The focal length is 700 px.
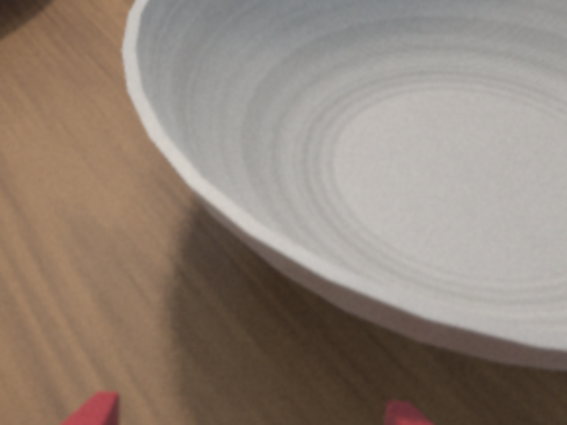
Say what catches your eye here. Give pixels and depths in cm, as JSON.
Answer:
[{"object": "bowl", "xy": [525, 121], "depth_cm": 22.3}]

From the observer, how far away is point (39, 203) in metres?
0.196

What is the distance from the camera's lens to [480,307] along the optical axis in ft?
0.555

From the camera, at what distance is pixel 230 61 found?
20.7 centimetres

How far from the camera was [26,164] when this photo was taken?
20.7 cm

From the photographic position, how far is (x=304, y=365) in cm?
16.3

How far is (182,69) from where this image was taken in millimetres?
186

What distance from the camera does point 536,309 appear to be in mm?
170

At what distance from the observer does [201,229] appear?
191 mm
